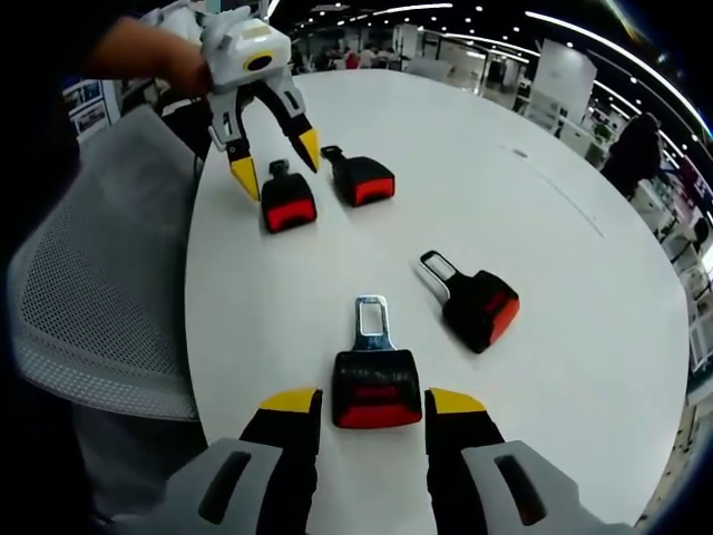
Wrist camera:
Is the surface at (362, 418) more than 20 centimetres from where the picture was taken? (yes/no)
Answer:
no
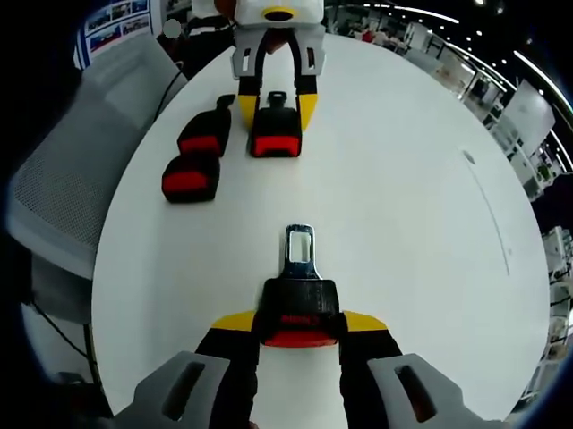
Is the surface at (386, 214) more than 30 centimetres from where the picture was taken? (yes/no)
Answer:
no
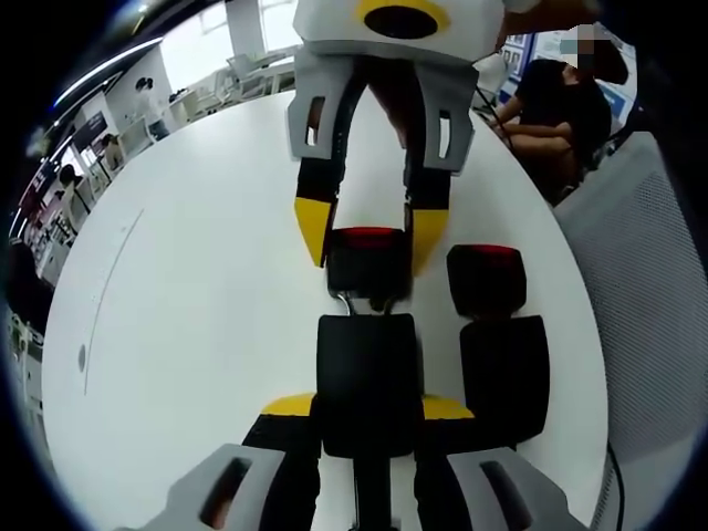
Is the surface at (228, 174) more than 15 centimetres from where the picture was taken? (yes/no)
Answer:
yes
